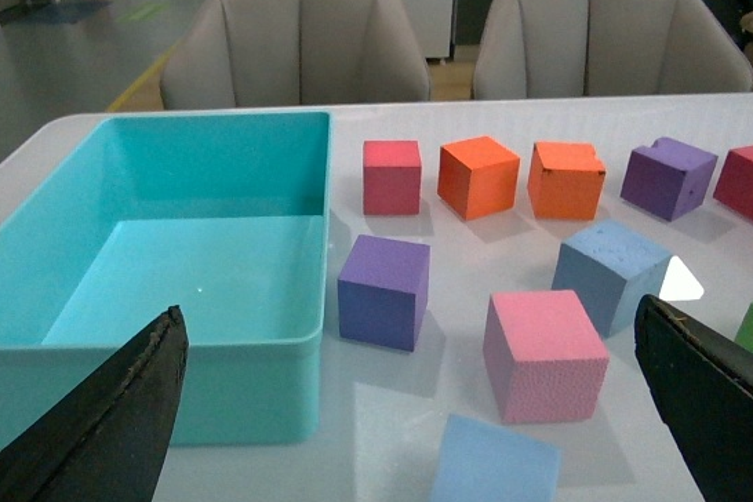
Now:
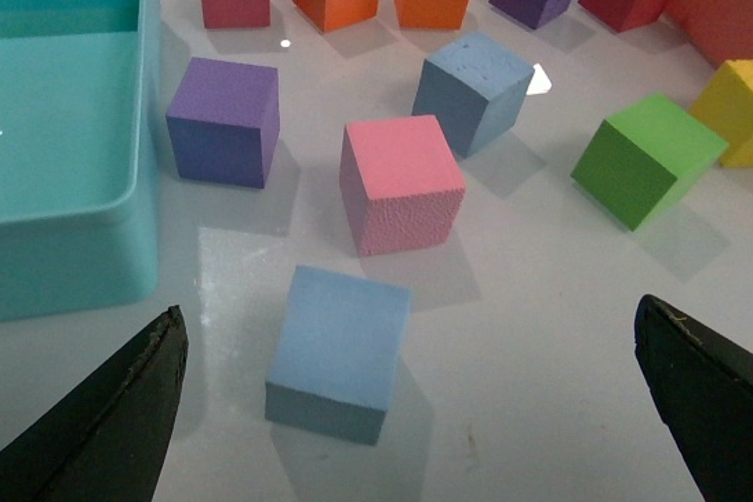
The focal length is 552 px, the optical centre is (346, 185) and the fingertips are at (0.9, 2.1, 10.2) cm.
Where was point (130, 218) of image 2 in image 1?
[308, 357]
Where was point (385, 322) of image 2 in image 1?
[535, 475]
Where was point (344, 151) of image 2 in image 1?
[489, 318]
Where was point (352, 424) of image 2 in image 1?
out of view
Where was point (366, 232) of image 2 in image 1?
[511, 396]
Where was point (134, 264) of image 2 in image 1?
[304, 401]
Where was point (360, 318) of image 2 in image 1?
[510, 468]
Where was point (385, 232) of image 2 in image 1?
[530, 398]
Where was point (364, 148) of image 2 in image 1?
[509, 315]
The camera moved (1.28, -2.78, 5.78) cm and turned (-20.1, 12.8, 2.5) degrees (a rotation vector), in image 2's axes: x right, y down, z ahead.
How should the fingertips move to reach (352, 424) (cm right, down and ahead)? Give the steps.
Match in image 1: out of view, so can't triangulate
Depth by eye ≈ 25.5 cm
Right of the camera = (x − centre x) × depth ÷ focal length = (352 − 346) × 25.5 ÷ 552 = 0.3 cm
Down from the camera = (y − centre y) × depth ÷ focal length = (424 − 185) × 25.5 ÷ 552 = 11.0 cm
From the fingertips = (right, down, depth) − fingertips = (0.3, 11.0, 25.5) − (0.9, 2.1, 10.2) = (-0.6, 8.9, 15.3) cm
Would the fingertips close on that exact spot? no
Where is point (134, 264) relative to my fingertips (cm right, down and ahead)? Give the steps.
Match in image 1: (304, 401)
Lens distortion: small
Without the rotation = (304, 401) rotated by (20.1, -12.8, -2.5) degrees = (187, 205)
Disparity in y = 205 − 264 = -59 px
Pixels from centre = 205 − 185 = 20 px
Depth = (focal length × move down − pixels from centre × move ahead) ÷ disparity = (552 × (-2.78) − 20 × 5.78) ÷ (-59) = (-1534.56 − 115.6) ÷ (-59) = -1650.16 ÷ (-59) = 28.0 cm
Right of the camera = (x − centre x) × depth ÷ focal length = (134 − 346) × 28.0 ÷ 552 = -10.8 cm
Down from the camera = (y − centre y) × depth ÷ focal length = (264 − 185) × 28.0 ÷ 552 = 4.0 cm
From the fingertips = (right, down, depth) − fingertips = (-10.8, 4.0, 28.0) − (0.9, 2.1, 10.2) = (-11.7, 1.9, 17.8) cm
Would the fingertips close on that exact spot? no
